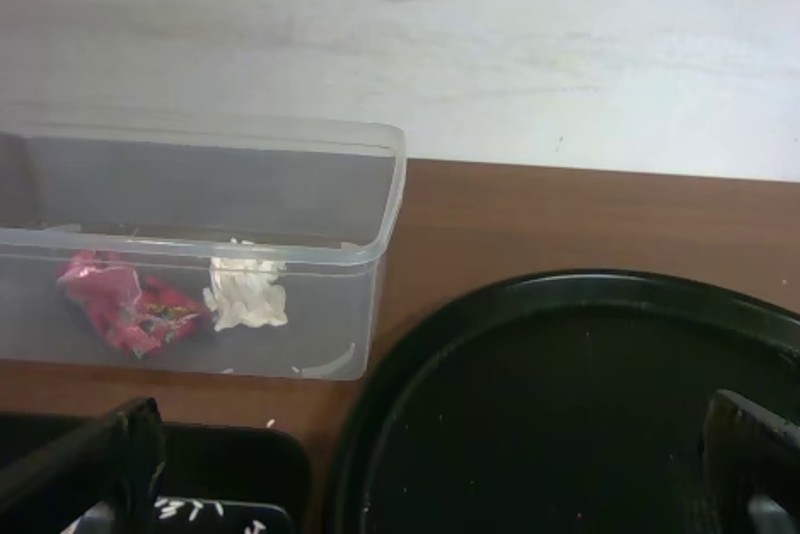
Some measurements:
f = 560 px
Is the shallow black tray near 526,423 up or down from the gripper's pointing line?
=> Down.
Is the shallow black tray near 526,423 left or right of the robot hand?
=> Right.
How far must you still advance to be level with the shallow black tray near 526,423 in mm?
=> 160 mm.
